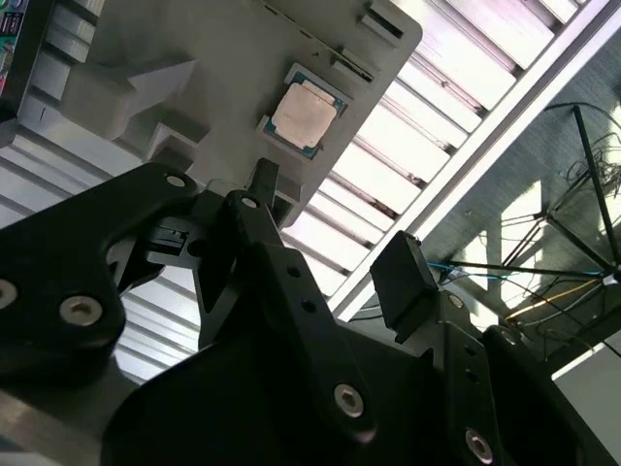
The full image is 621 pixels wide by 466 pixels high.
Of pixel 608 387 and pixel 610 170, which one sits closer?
pixel 608 387

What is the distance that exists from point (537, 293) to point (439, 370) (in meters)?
1.564

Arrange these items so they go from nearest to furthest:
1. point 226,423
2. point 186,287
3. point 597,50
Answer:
1. point 226,423
2. point 597,50
3. point 186,287

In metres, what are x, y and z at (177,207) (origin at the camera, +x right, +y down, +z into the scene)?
(-0.036, -0.006, 0.104)

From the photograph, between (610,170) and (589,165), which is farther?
(610,170)

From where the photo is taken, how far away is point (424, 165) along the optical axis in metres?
0.352

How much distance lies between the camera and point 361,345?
8.8cm

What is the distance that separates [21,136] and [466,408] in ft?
1.343

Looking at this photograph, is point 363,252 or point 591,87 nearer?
point 363,252

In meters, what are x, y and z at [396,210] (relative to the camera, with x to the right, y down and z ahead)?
(0.084, -0.019, 0.373)

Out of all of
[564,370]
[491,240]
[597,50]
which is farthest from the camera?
[491,240]

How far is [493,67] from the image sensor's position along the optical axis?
1.027ft

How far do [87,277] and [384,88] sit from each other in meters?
0.294

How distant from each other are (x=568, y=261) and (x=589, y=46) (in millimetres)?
1285

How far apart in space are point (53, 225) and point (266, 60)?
0.268 metres

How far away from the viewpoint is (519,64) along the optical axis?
31.1 cm

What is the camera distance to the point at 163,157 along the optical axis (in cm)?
32.0

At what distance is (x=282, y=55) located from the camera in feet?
0.995

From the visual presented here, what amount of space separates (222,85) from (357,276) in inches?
8.94

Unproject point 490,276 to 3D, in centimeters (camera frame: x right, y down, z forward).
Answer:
(64.4, 16.3, 135.8)

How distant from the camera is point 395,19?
272mm

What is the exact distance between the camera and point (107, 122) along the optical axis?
0.629 ft

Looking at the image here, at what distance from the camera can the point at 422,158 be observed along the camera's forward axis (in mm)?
349
